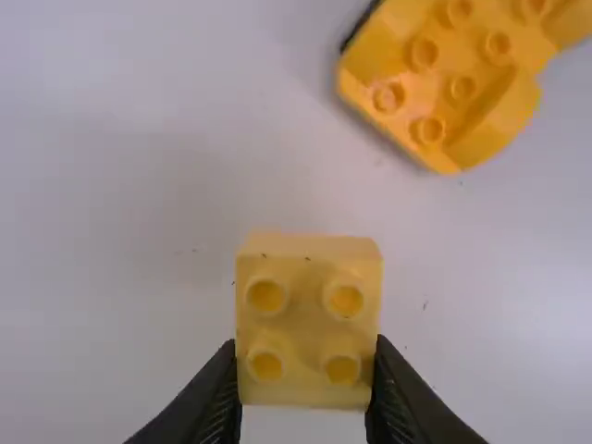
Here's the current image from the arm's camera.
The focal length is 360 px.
Question: What's the depth to the point at (191, 161)? (Unit: cm) No need to be exact. Tell me briefly.
Answer: 14 centimeters from the camera.

Question: What's the depth to the point at (158, 106)? (Unit: cm) No need to be exact. Tell me briefly.
Answer: 13 centimeters from the camera.

Question: What's the depth to the point at (429, 133)? (Unit: cm) No need to be exact. Tell me briefly.
Answer: 12 centimeters from the camera.

